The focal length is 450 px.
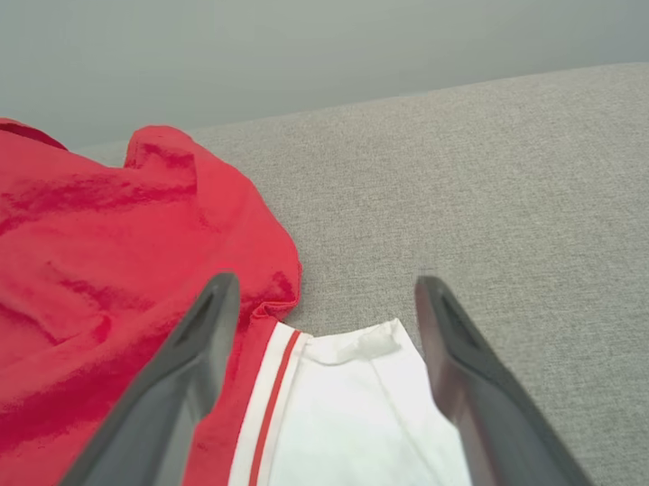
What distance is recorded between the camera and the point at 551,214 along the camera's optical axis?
0.890ft

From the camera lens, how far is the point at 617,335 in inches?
8.30

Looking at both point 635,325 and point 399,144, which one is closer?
point 635,325

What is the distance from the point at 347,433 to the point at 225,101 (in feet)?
1.84

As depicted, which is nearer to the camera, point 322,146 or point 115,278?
point 115,278

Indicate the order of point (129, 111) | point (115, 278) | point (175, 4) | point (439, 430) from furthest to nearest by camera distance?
point (129, 111)
point (175, 4)
point (115, 278)
point (439, 430)

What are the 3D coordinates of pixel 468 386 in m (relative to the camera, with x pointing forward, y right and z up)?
(0.079, 0.025, -0.025)

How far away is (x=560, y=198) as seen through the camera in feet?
0.92

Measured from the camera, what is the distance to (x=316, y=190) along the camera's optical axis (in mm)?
320

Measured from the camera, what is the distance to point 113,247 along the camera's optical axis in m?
0.28

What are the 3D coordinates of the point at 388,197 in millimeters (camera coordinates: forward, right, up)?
(302, 43, 30)

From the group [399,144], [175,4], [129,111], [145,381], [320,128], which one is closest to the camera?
[145,381]

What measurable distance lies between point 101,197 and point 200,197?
0.238 ft

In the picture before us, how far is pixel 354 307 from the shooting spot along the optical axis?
241 millimetres

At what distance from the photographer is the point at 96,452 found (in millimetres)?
60

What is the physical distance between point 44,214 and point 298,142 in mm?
202

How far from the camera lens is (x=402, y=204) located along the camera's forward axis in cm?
29.6

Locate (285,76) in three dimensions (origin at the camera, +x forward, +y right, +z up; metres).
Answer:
(0.619, -0.055, 0.234)

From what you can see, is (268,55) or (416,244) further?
(268,55)

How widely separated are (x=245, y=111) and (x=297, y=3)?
17.1cm

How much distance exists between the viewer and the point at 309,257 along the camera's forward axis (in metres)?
0.27

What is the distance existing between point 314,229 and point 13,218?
209 mm

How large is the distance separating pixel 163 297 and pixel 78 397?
0.07m
